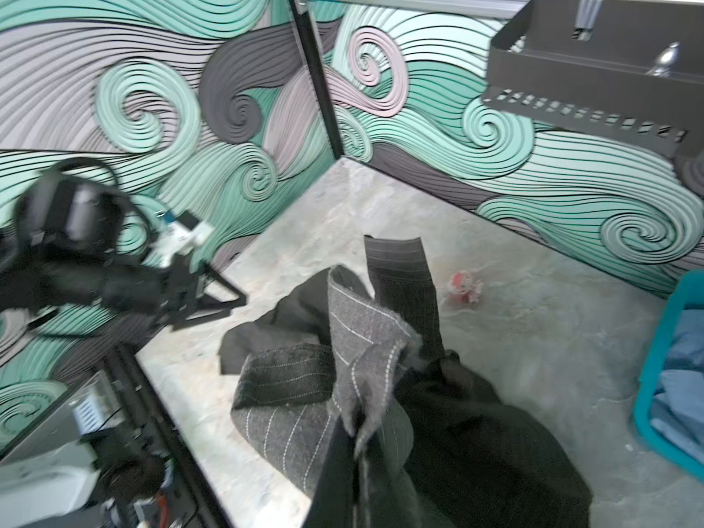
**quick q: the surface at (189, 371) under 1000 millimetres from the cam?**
Yes.

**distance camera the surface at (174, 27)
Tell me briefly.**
About 522 millimetres from the camera.

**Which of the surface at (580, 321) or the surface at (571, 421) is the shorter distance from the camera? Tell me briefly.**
the surface at (571, 421)

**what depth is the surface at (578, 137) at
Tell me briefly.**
The camera is 454 millimetres from the surface at (578, 137).

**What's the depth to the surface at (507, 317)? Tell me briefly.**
About 547 millimetres.

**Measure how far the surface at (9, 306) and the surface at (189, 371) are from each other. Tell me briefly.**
Straight line: 370 millimetres.

